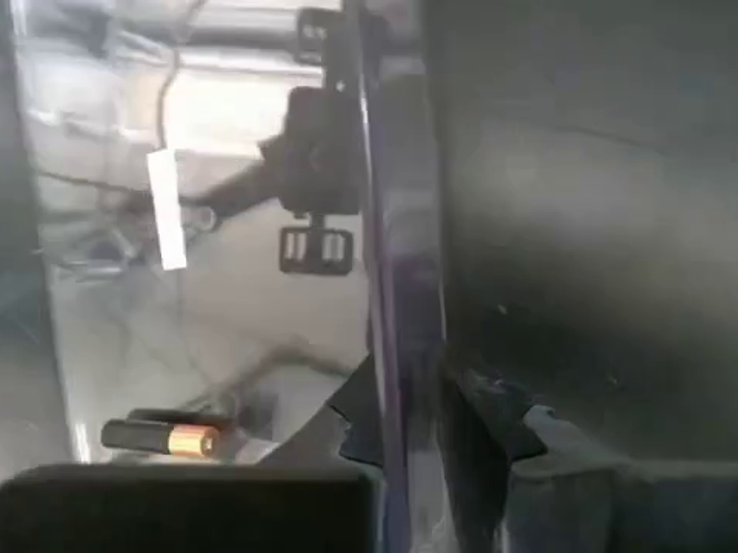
on the wrist cam picture how far up or down is the dark Duracell battery seen at (148, 437) from where the fingers aim
[A] up: 62 mm
[B] down: 62 mm
B
Give the lateral move that would center the gripper on the dark Duracell battery seen at (148, 437).
[A] right: 89 mm
[B] left: 89 mm
B
How much more forward travel do the fingers need to be level with the dark Duracell battery seen at (148, 437)?
[A] 53 mm
[B] 38 mm
A
